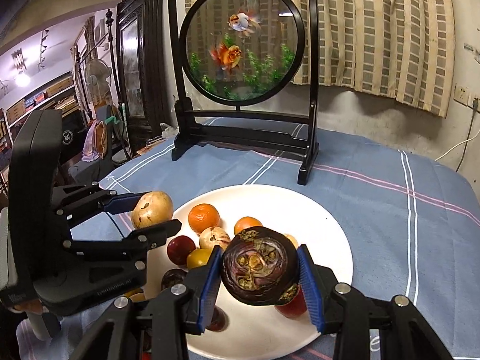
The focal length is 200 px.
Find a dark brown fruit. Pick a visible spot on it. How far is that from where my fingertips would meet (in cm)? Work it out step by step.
Where the fingertips would meet: at (263, 254), depth ≈ 12.9 cm
Dark brown fruit: at (259, 272), depth ≈ 9.7 cm
Ahead = object depth - fingertip depth = 9.7 - 12.9 = -3.2 cm
Right of the fingertips ≈ -0.2 cm
Down from the fingertips ≈ 0.1 cm
Total distance = √(ahead² + right² + down²) = √((-3.2)² + (-0.2)² + 0.1²) = 3.2 cm
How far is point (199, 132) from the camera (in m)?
0.517
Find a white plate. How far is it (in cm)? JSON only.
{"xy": [257, 334], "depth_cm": 17.5}
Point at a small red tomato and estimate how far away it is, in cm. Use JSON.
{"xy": [180, 247], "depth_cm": 22.7}
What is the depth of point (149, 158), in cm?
48.9
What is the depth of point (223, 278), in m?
0.102
